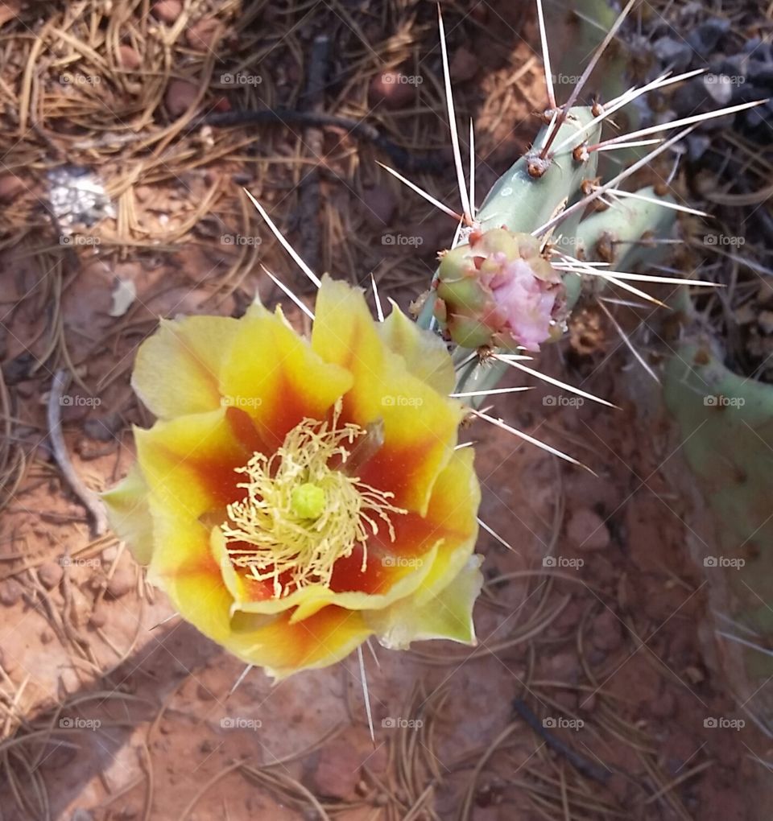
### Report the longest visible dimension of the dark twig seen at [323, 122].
6.6 centimeters

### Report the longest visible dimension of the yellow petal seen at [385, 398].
3.9 centimeters

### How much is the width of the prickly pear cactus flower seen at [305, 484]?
7.1 centimeters

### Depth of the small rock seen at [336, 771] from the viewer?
28.8 centimeters

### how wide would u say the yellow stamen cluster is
3.2 centimeters

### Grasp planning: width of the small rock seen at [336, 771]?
1.4 centimeters

